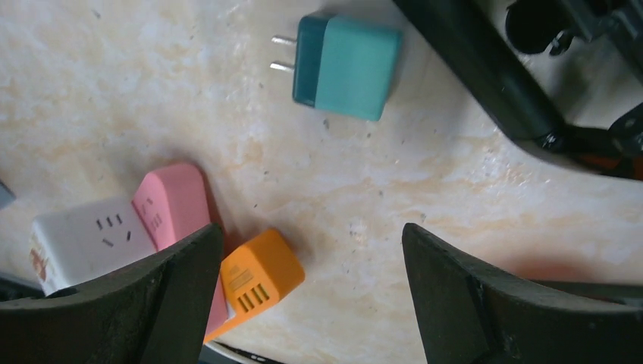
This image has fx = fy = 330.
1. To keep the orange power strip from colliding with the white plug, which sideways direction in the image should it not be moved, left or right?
left
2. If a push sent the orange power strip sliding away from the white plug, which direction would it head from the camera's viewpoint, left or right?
right
